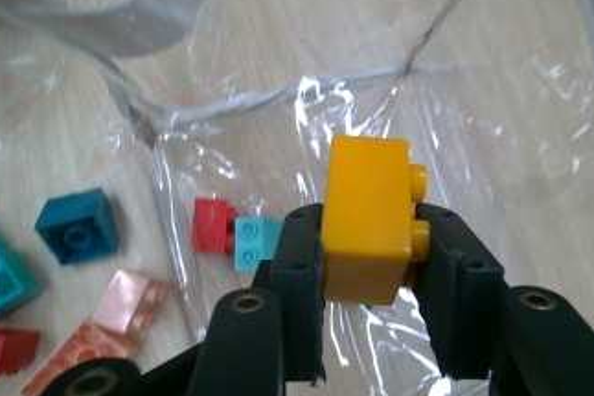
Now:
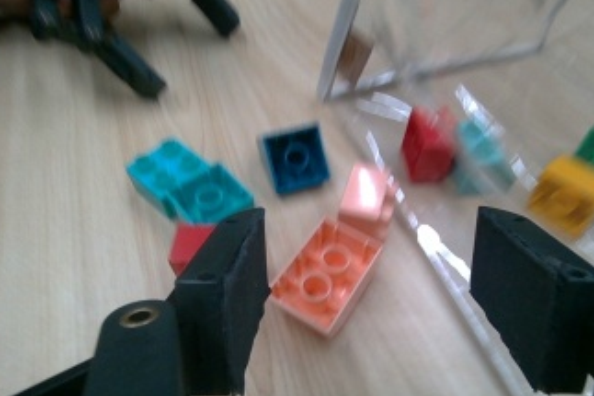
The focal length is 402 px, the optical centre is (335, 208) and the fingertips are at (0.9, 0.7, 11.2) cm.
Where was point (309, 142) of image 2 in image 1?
[90, 226]
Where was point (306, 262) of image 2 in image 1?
[59, 362]
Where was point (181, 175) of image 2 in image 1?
out of view
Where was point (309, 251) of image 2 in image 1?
[64, 354]
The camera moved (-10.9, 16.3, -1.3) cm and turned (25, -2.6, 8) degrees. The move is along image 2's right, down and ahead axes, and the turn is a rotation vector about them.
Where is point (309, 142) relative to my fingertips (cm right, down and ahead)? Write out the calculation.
Same point in image 1: (90, 226)
Lens distortion: small
Corrected for the turn = (90, 226) rotated by (-25, 2.6, -8) degrees = (100, 453)
Disparity in y = 453 - 142 = 311 px
Pixels from centre = 453 - 208 = 245 px
Depth = (focal length * move down - pixels from centre * move ahead) / disparity = (402 * 16.3 - 245 * (-1.3)) / 311 = (6552.6 - (-318.5)) / 311 = 6871.1 / 311 = 22.1 cm
Right of the camera = (x - centre x) * depth / focal length = (309 - 335) * 22.1 / 402 = -1.4 cm
Down from the camera = (y - centre y) * depth / focal length = (142 - 208) * 22.1 / 402 = -3.6 cm
From the fingertips = (right, down, depth) - fingertips = (-1.4, -3.6, 22.1) - (0.9, 0.7, 11.2) = (-2.3, -4.3, 10.9) cm
If I closed now, would that point be between the fingertips? no
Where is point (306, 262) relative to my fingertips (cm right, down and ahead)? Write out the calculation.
Same point in image 1: (59, 362)
Lens distortion: small
Corrected for the turn = (59, 362) rotated by (-25, 2.6, -8) degrees = (37, 668)
Disparity in y = 668 - 262 = 406 px
Pixels from centre = 668 - 208 = 460 px
Depth = (focal length * move down - pixels from centre * move ahead) / disparity = (402 * 16.3 - 460 * (-1.3)) / 406 = (6552.6 - (-598)) / 406 = 7150.6 / 406 = 17.6 cm
Right of the camera = (x - centre x) * depth / focal length = (306 - 335) * 17.6 / 402 = -1.3 cm
Down from the camera = (y - centre y) * depth / focal length = (262 - 208) * 17.6 / 402 = 2.4 cm
From the fingertips = (right, down, depth) - fingertips = (-1.3, 2.4, 17.6) - (0.9, 0.7, 11.2) = (-2.2, 1.7, 6.4) cm
If I closed now, would that point be between the fingertips? no
